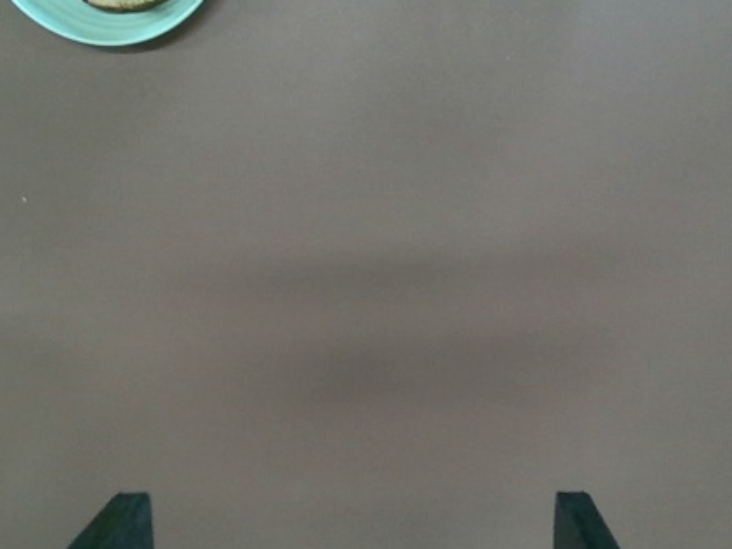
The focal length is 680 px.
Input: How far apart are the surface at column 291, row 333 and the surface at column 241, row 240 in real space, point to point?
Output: 9.0 cm
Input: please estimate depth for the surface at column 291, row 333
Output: 59.1 cm
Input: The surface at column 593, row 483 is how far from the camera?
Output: 60.1 cm
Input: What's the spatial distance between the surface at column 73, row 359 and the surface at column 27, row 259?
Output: 9.6 cm
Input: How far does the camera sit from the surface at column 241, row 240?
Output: 57.5 cm
